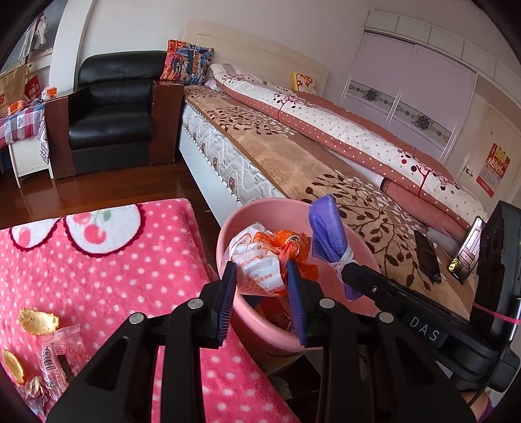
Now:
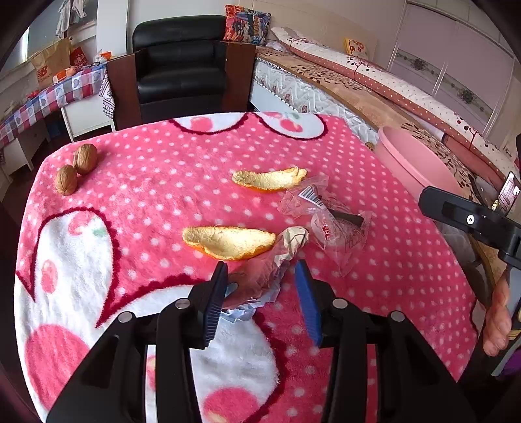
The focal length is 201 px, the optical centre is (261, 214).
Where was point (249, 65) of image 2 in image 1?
[176, 109]
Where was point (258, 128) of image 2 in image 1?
[63, 241]
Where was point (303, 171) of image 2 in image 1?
[58, 319]
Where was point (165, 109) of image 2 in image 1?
[95, 158]
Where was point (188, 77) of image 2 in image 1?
[115, 124]
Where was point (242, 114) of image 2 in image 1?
[53, 223]
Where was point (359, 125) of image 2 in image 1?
[262, 182]
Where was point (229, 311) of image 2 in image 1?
out of view
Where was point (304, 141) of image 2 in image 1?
[99, 258]
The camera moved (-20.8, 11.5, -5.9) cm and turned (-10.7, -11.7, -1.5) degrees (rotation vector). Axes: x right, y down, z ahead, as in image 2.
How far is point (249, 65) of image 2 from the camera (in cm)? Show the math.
Same point in image 1: (176, 109)
Lens distortion: too large to triangulate
Depth by eye ≈ 100.3 cm
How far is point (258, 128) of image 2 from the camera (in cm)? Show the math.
Same point in image 1: (63, 241)
Lens distortion: too large to triangulate
Depth by eye ≈ 26.4 cm
